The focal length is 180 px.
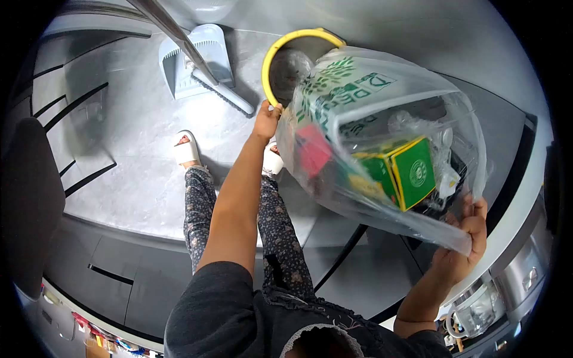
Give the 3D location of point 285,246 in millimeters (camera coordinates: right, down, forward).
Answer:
(20, 182, 551)

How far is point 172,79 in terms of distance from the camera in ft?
1.82

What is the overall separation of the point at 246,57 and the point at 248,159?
518 millimetres

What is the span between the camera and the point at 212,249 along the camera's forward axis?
0.765ft

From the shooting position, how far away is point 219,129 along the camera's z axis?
0.74 metres

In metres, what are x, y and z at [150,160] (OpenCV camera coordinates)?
(-0.670, -0.143, 0.783)

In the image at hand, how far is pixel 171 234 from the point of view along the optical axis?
1069 mm

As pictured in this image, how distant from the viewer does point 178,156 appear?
2.408ft

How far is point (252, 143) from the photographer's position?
373 millimetres

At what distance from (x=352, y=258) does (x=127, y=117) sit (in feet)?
4.02

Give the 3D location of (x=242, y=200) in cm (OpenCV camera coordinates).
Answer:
(-6.1, 2.2, 30.1)

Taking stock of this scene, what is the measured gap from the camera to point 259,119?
1.337ft

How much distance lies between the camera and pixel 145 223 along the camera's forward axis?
103.3 cm

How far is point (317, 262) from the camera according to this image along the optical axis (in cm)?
89.8
